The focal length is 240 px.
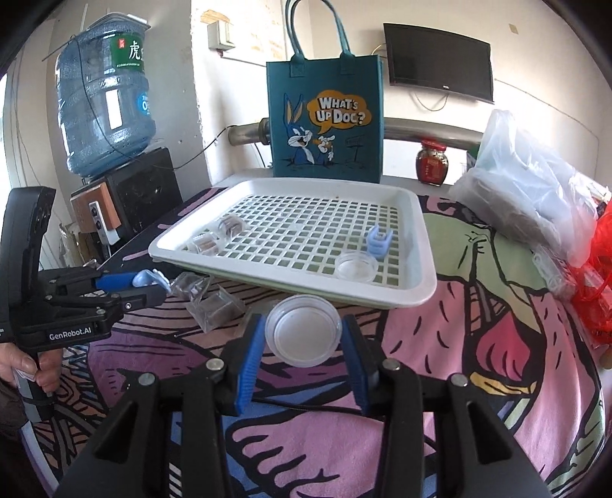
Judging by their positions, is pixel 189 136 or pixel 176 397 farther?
pixel 189 136

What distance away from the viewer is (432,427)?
10.3 centimetres

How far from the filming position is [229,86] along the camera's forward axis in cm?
52.6

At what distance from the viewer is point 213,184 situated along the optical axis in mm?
579

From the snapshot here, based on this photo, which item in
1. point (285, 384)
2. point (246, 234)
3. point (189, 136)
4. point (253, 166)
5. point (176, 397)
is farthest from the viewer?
point (253, 166)

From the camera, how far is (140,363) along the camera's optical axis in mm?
154

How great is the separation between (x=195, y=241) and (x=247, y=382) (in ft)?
0.71

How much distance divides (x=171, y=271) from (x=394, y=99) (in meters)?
1.58

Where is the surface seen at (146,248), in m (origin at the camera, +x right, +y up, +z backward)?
(-0.248, 0.016, -0.313)

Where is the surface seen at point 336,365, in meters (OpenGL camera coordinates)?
(0.024, -0.077, -0.156)

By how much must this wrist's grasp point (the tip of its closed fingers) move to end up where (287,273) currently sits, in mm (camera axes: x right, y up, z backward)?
(-14, 25, -56)

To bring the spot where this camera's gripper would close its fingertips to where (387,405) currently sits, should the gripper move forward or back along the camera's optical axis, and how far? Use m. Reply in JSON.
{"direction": "back", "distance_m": 0.067}

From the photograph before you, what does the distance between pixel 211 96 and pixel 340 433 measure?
2.284ft

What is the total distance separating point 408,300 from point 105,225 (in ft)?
1.83

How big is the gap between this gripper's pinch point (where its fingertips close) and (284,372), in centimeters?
5.3

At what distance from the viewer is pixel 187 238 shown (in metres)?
0.30

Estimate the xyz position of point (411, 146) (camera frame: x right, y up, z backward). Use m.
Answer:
(0.718, 0.742, -1.307)

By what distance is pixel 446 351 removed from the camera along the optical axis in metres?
0.15

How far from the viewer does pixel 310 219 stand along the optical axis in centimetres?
31.9

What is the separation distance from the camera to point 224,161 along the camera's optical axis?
60.3 centimetres

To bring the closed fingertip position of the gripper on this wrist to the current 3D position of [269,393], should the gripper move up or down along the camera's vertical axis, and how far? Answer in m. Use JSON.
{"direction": "down", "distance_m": 0.055}

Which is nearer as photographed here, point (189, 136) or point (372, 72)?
point (372, 72)

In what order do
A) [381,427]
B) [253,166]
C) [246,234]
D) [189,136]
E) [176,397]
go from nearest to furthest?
[176,397] < [381,427] < [246,234] < [189,136] < [253,166]

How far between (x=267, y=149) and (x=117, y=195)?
0.58 meters

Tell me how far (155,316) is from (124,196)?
348 millimetres

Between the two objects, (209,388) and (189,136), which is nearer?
(209,388)

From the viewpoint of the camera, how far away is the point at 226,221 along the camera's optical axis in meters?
0.32
